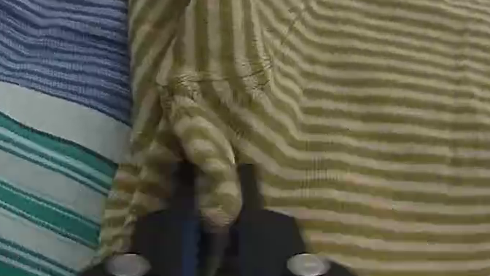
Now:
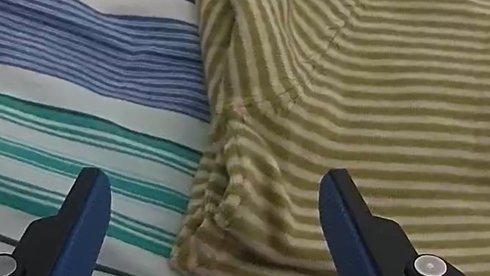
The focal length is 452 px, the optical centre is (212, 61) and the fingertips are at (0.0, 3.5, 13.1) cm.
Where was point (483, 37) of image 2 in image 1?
[455, 40]
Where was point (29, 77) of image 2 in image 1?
out of view
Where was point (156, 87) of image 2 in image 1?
[64, 73]
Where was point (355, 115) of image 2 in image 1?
[318, 117]
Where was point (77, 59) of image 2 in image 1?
out of view
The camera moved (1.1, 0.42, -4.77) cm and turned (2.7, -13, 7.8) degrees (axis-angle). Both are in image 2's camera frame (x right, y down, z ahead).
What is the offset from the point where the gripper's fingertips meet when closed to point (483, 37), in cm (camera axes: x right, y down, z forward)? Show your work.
Match in image 1: (455, 40)
Lens distortion: too large to triangulate
Estimated depth ≈ 21.4 cm
Right of the camera ≈ 14.7 cm
Down from the camera ≈ -1.3 cm
Offset = (right, down, depth) - fingertips = (14.7, -1.3, 21.4) - (0.0, 3.5, 13.1) = (14.7, -4.8, 8.3) cm
Would the fingertips close on that exact spot? no
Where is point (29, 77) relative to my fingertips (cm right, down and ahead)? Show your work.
Match in image 1: out of view, so can't triangulate
Estimated depth ≈ 19.2 cm
Right of the camera ≈ -8.3 cm
Down from the camera ≈ 0.7 cm
Offset = (right, down, depth) - fingertips = (-8.3, 0.7, 19.2) - (0.0, 3.5, 13.1) = (-8.3, -2.8, 6.1) cm
Would the fingertips close on that exact spot? no
